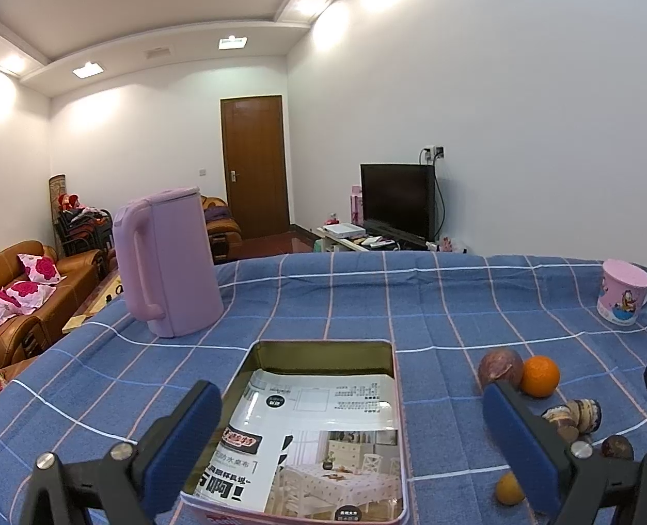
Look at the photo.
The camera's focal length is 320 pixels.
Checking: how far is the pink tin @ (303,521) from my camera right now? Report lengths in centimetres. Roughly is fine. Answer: ~13 centimetres
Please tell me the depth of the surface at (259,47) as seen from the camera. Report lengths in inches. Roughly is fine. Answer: ~139 inches
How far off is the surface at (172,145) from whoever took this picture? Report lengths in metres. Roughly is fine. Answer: ~3.72 metres
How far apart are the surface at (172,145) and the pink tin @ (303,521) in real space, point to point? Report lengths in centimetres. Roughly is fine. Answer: ~449 centimetres
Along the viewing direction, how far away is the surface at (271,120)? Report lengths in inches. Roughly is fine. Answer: ~165 inches
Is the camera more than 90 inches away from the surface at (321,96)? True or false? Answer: True
